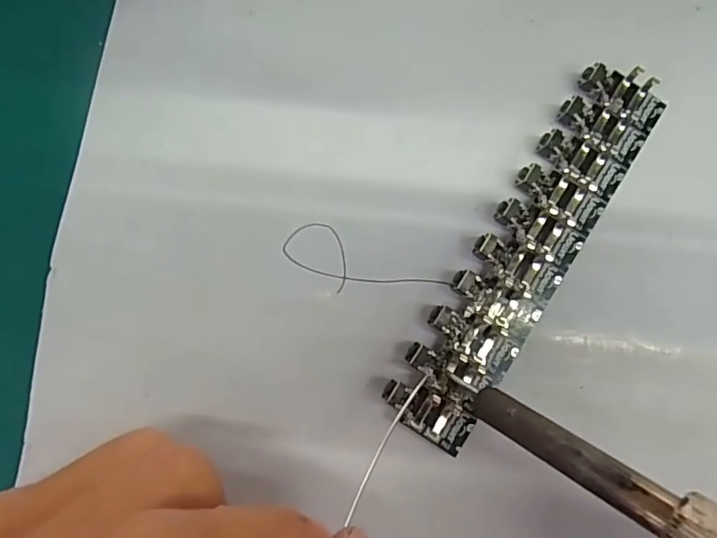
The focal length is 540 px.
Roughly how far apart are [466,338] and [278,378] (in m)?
0.051

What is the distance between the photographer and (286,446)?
0.457ft

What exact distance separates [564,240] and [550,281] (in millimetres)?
11

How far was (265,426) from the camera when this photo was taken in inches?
5.55

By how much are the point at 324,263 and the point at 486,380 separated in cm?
5.2

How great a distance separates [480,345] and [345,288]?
3.8 cm

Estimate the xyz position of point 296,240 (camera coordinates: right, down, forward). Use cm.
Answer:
(-1.7, -0.8, 14.6)

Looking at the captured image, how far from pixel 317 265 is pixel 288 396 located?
3.6 centimetres

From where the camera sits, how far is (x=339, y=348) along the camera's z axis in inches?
5.69

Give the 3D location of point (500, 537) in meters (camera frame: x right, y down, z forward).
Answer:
(0.035, 0.066, 0.132)

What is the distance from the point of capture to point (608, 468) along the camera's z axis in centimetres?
10.1

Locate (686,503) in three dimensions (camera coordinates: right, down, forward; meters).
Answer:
(0.055, 0.039, 0.091)

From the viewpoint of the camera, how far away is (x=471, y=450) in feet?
0.444

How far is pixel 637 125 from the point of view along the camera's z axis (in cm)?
14.6

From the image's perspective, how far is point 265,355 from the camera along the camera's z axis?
146 millimetres

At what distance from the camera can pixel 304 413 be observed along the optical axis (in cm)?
14.2

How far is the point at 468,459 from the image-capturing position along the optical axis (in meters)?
0.135

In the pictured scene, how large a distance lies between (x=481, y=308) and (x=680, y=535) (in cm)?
6.4
